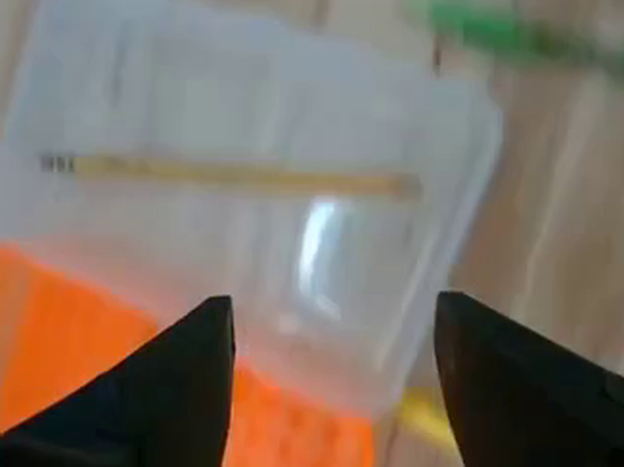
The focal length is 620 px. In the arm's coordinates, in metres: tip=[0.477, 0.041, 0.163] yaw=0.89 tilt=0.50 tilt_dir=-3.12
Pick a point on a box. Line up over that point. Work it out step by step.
Box: at (242, 211)
Going straight down, the gripper lands at: (435, 270)
Offset right in the picture ~ -0.088 m
Offset up in the picture ~ 0.026 m
Picture right, in the arm's axes = (cos(yaw), sin(yaw)) = (cos(0.89), sin(0.89)) = (0.629, 0.777)
Picture up, in the arm's axes = (-sin(yaw), cos(yaw)) = (-0.777, 0.629)
Move = offset right * picture right + offset up * picture up = -0.088 * (0.629, 0.777) + 0.026 * (-0.777, 0.629) = (-0.076, -0.052) m
Goal = tip + move = (0.477, 0.041) + (-0.076, -0.052) = (0.401, -0.011) m
Distance to move = sqrt((-0.076)**2 + (-0.052)**2) = 0.092 m
Already lined up (within 0.02 m)? 0.092 >= 0.02, so no
